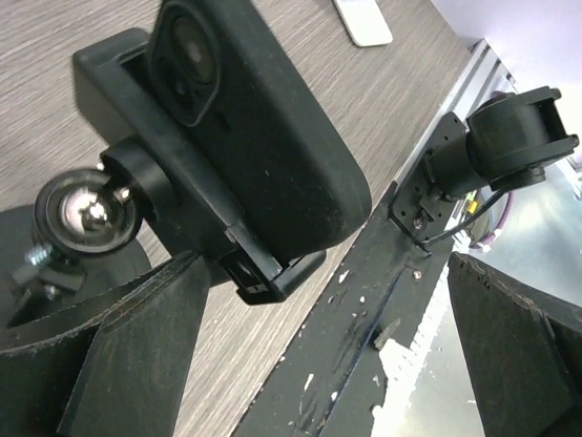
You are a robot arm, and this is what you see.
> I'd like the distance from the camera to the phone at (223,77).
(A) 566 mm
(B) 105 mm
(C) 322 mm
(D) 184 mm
B
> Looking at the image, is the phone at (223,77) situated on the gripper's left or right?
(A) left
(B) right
A
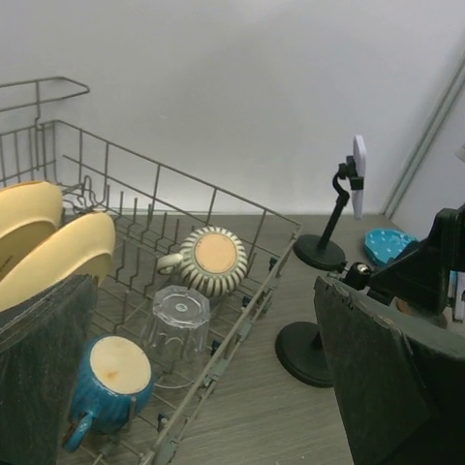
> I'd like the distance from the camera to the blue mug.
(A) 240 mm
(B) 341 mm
B
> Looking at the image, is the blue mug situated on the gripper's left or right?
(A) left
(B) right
A
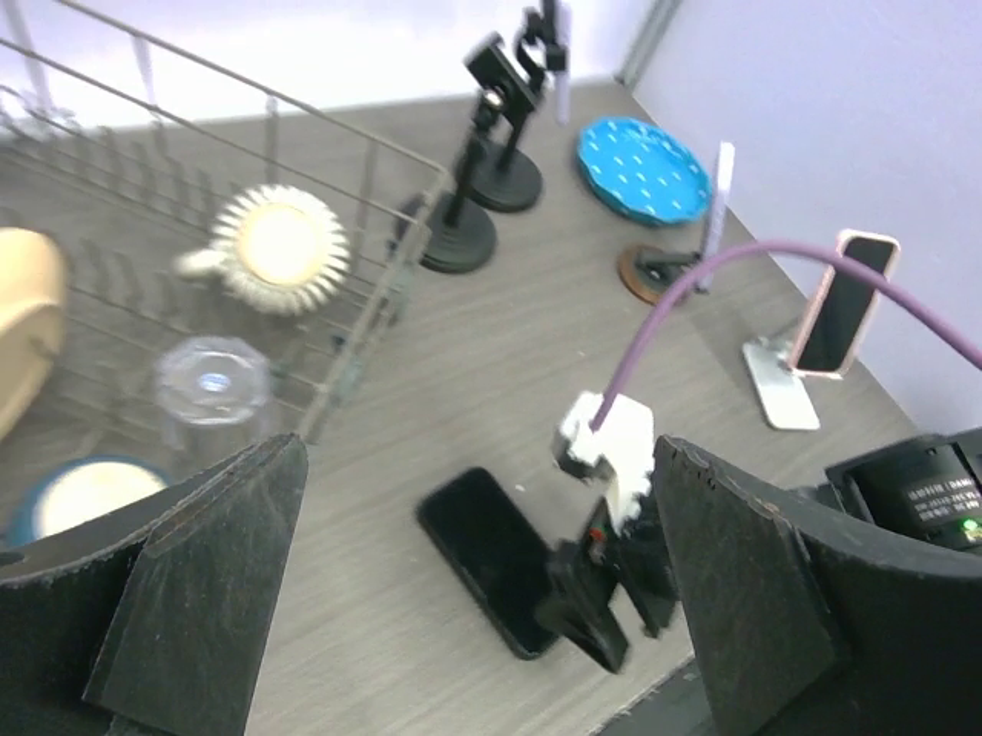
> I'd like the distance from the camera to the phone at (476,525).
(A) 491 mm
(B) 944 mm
A
